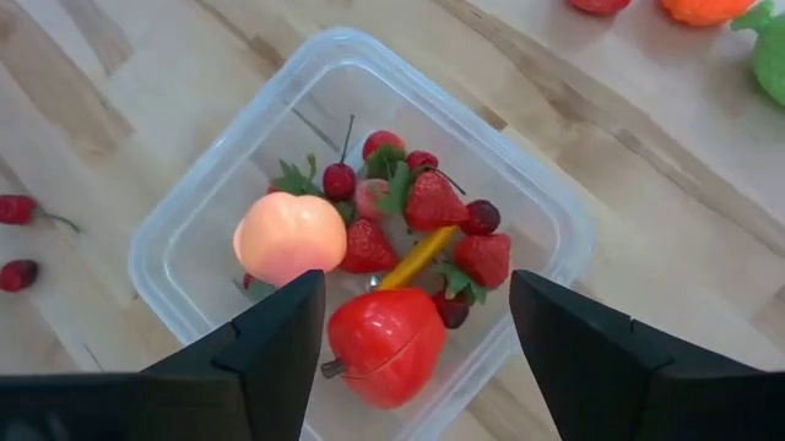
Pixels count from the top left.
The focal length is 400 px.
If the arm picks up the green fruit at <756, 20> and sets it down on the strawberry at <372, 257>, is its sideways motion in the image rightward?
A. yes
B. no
B

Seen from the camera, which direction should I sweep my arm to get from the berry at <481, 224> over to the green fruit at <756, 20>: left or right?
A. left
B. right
B

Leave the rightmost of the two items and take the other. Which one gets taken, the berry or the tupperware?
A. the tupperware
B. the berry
A

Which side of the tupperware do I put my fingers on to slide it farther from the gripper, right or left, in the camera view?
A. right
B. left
A

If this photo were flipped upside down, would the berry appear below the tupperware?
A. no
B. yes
A

